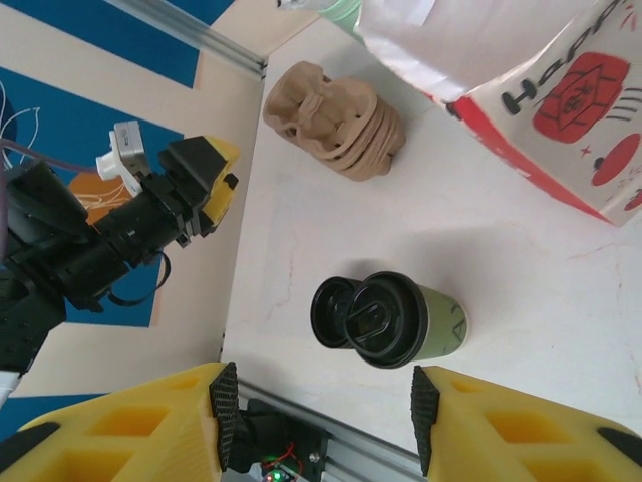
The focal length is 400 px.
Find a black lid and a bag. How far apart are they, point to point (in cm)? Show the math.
Black lid: at (386, 323), depth ~ 34.8 cm
Bag: at (540, 75), depth ~ 16.1 cm
Difference in the image plane ~ 14.4 cm
Depth difference = 34.8 - 16.1 = 18.7 cm
Total distance = sqrt(difference in the image plane**2 + depth difference**2) = sqrt(14.4**2 + 18.7**2) = 23.6 cm
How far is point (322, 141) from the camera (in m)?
0.52
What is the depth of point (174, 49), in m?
0.85
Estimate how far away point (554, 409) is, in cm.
6.9
